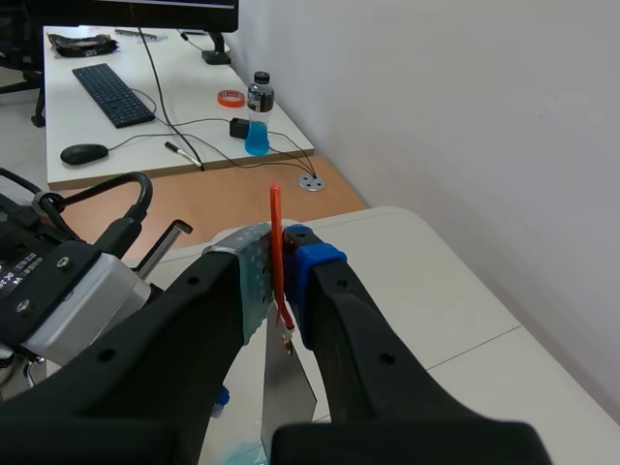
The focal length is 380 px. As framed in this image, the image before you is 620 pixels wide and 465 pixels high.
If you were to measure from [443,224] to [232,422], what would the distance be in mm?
577

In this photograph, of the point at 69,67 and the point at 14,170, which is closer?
the point at 69,67

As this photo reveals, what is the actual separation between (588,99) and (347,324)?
596 millimetres

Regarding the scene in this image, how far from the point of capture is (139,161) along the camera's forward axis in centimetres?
96.2

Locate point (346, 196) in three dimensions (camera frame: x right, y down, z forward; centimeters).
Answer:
(8.1, -9.1, 101.0)

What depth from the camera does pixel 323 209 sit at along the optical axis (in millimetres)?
954

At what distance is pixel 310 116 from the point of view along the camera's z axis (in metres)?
1.169

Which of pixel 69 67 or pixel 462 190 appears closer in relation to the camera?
pixel 462 190

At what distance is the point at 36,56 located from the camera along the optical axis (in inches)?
79.10

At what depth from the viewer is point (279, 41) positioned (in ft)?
4.073

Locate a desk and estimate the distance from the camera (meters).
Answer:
(184, 92), 1.270 meters

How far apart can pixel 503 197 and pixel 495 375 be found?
324 millimetres

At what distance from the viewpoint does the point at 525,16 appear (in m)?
0.554

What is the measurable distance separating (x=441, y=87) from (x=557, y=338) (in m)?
0.484

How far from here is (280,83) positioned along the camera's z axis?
4.263ft

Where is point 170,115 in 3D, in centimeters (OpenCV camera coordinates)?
(-44.3, -34.8, 114.6)

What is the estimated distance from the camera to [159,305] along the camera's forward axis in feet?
0.257

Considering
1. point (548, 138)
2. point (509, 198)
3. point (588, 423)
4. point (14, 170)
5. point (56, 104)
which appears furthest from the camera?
point (14, 170)
